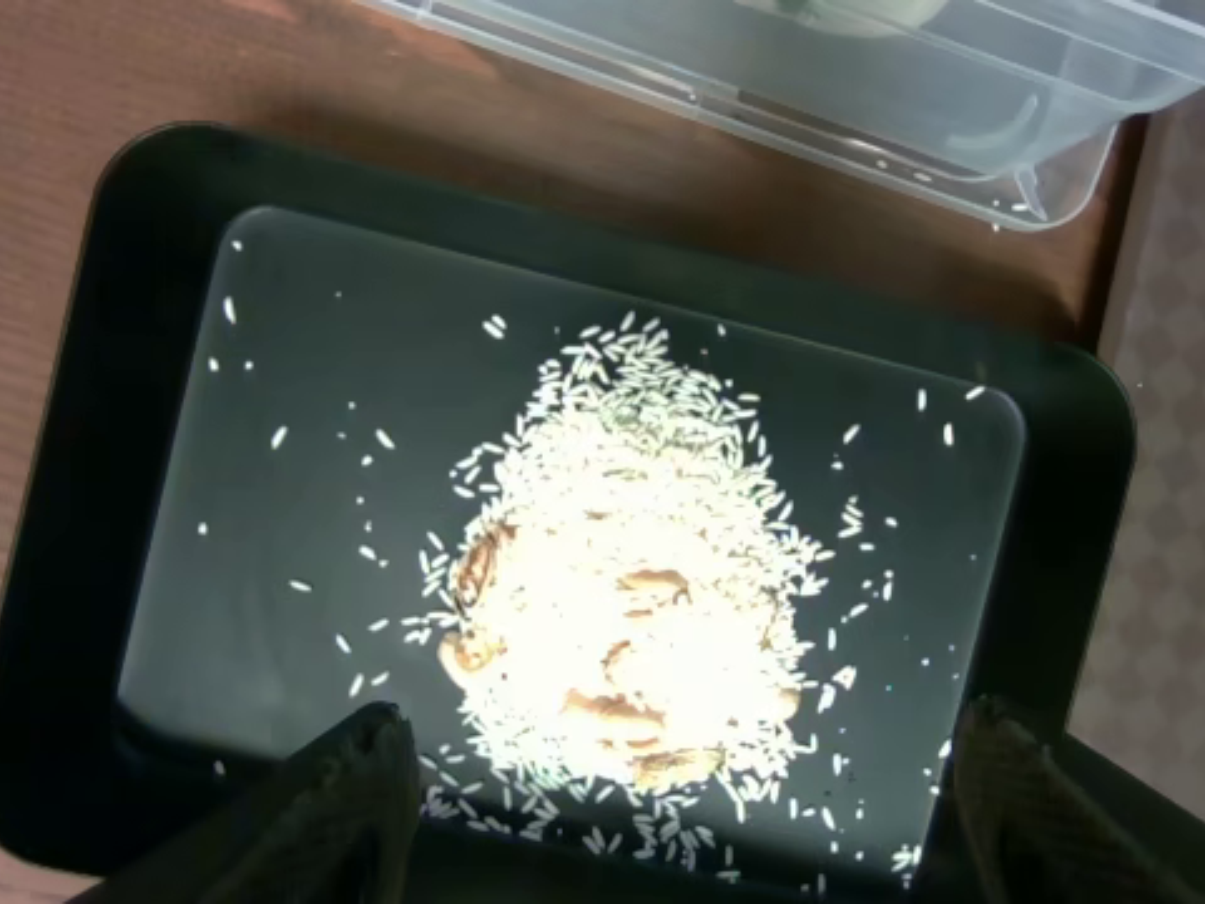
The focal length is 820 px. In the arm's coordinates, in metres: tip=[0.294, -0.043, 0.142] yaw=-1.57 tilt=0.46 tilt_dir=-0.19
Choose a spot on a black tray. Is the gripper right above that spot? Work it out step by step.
Black tray: pixel (156, 624)
Going straight down, the gripper lands at: (628, 564)
Error right in the image ≈ -0.136 m
Error up in the image ≈ -0.019 m
Image right, in the arm's axes = (cos(yaw), sin(yaw)) = (cos(-1.57), sin(-1.57)) = (0.001, -1.000)
Image up, in the arm's axes = (-sin(yaw), cos(yaw)) = (1.000, 0.001)
Move = error right × image right + error up × image up = -0.136 × (0.001, -1.000) + (-0.019) × (1.000, 0.001) = (-0.019, 0.136) m
Goal = tip + move = (0.294, -0.043) + (-0.019, 0.136) = (0.275, 0.093) m
Length of the move = √((-0.019)² + 0.136²) = 0.137 m
Lined up (within 0.02 m)? 0.137 ≥ 0.02, so no
